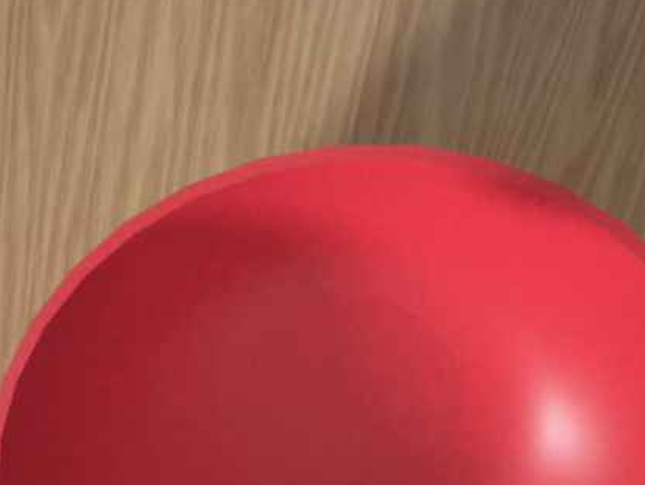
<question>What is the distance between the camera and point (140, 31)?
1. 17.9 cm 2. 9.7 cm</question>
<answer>1</answer>
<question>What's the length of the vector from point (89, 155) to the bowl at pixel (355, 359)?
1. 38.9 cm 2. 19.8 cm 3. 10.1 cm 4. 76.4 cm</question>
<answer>3</answer>
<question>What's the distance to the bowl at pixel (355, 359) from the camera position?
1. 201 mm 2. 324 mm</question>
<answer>1</answer>
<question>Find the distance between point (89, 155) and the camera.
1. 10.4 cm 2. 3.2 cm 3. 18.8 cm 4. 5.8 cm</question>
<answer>3</answer>
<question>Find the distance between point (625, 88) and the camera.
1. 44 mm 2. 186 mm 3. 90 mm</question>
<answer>2</answer>
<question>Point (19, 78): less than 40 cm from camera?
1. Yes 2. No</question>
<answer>1</answer>
